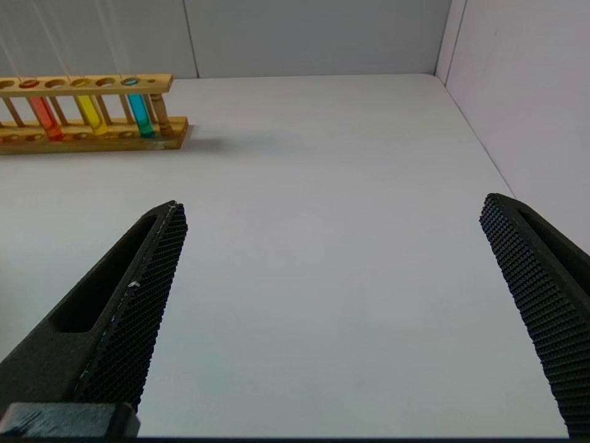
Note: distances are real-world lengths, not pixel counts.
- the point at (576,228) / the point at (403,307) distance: 0.182 m
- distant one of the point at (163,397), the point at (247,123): The point at (247,123)
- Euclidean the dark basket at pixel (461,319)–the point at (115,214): No dark basket in view
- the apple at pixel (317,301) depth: Apple not visible
